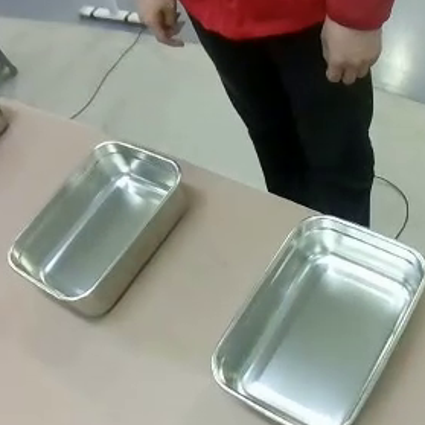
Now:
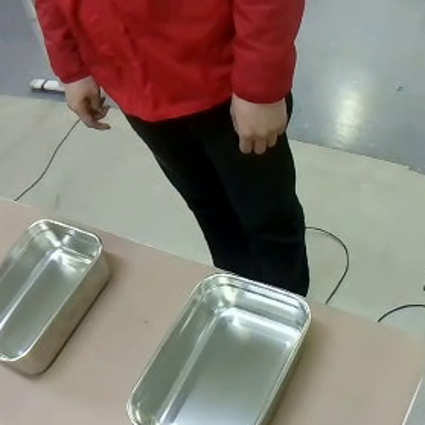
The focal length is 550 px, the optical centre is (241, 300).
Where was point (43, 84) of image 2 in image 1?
[92, 12]
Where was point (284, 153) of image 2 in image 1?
[365, 89]
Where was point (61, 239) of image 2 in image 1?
[129, 165]
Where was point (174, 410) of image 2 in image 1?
[258, 369]
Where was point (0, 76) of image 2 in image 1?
[47, 2]
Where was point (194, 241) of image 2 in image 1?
[247, 180]
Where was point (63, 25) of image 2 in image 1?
out of view
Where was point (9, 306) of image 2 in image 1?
[66, 237]
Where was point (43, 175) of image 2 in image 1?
[89, 104]
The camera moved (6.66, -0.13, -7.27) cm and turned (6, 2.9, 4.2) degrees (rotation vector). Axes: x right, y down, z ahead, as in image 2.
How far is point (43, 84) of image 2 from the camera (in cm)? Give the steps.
Match in image 1: (92, 12)
Lens distortion: too large to triangulate
Depth by eye: about 263.1 cm
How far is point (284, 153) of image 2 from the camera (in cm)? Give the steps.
Match in image 1: (365, 89)
Lens distortion: too large to triangulate
Depth by eye: about 105.6 cm
